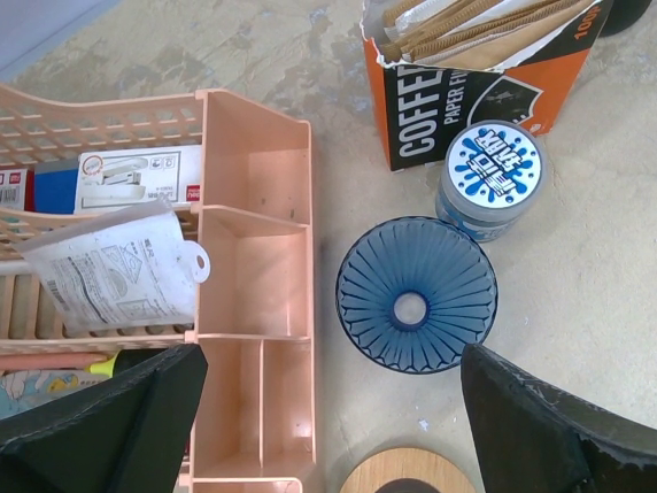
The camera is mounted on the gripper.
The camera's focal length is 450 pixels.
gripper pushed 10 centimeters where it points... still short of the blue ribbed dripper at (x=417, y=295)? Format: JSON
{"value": true}
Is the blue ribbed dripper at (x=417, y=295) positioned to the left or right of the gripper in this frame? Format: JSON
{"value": "right"}
